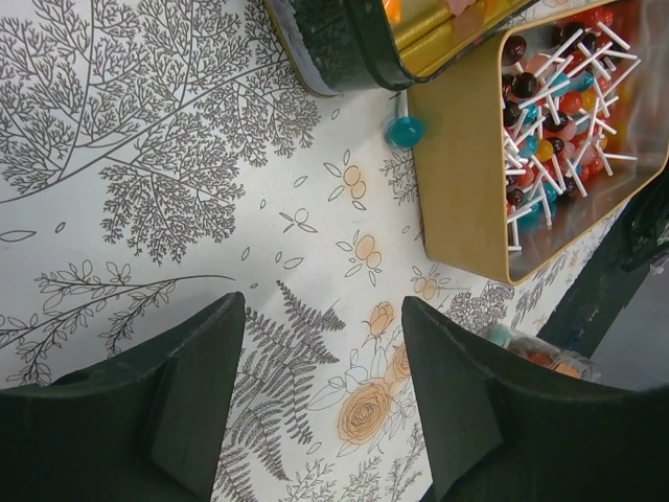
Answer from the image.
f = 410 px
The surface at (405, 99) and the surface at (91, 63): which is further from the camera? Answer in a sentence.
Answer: For the surface at (405, 99) versus the surface at (91, 63), the deeper object is the surface at (405, 99).
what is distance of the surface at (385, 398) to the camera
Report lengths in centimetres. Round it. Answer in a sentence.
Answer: The camera is separated from the surface at (385, 398) by 24 cm.
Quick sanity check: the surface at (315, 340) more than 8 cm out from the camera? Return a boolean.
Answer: true
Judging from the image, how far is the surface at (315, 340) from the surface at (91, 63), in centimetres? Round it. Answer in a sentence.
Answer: The surface at (91, 63) lies at a distance from the surface at (315, 340) of about 14 cm.
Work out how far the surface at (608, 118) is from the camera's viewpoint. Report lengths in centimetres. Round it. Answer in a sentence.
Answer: The distance between the lens and the surface at (608, 118) is 28 cm.
